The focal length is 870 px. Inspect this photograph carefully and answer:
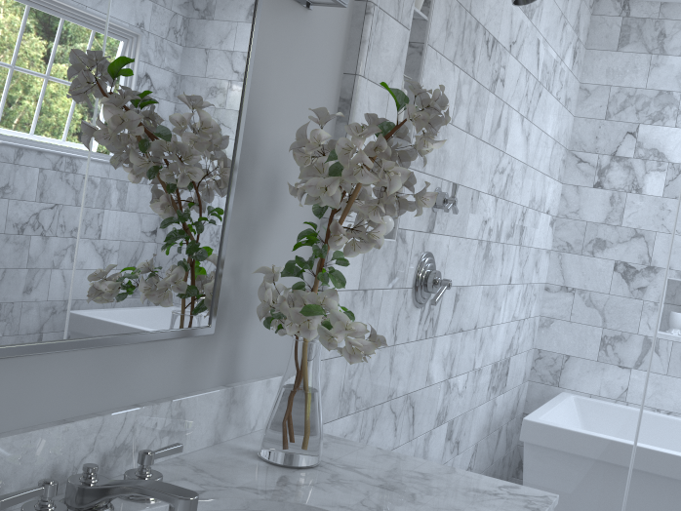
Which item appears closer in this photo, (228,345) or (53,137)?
(53,137)

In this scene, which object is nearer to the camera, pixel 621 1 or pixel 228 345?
pixel 228 345

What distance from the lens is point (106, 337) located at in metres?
1.32

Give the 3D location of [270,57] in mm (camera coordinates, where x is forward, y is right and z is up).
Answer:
(1664, -131, 375)

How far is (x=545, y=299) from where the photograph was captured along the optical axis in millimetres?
6061

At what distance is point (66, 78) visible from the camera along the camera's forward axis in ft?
3.85

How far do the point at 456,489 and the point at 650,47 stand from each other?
18.7 feet

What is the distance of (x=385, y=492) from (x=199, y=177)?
0.64 m

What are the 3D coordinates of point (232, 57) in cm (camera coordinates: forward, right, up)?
(151, -18, 34)

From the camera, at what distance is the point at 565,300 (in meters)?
5.99

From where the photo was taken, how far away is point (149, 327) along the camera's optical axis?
1.42m

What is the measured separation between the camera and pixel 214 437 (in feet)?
5.45

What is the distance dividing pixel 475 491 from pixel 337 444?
0.33m

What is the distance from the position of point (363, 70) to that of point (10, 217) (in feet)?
3.30

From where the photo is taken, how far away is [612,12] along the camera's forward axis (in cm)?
671

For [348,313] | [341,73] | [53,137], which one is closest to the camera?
[53,137]

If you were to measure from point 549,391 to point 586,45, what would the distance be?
278 cm

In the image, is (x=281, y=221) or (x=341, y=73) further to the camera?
(x=341, y=73)

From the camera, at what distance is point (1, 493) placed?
1193 mm

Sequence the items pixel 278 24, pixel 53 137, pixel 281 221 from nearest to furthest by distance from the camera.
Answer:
pixel 53 137 < pixel 278 24 < pixel 281 221

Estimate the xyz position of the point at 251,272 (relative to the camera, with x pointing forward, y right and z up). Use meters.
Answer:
(1.72, -0.18, -0.03)

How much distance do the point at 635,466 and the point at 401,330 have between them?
4.87 feet

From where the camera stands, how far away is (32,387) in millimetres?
1243
